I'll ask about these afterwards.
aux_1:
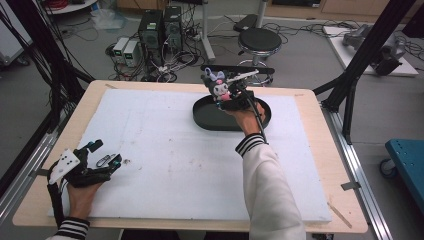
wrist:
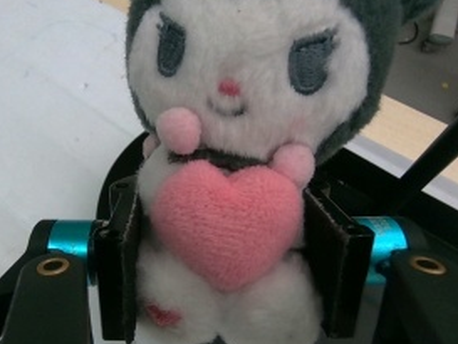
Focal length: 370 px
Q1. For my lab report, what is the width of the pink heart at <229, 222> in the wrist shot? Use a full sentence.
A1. The real-world width of the pink heart at <229, 222> in the wrist shot is close to 2.2 centimeters.

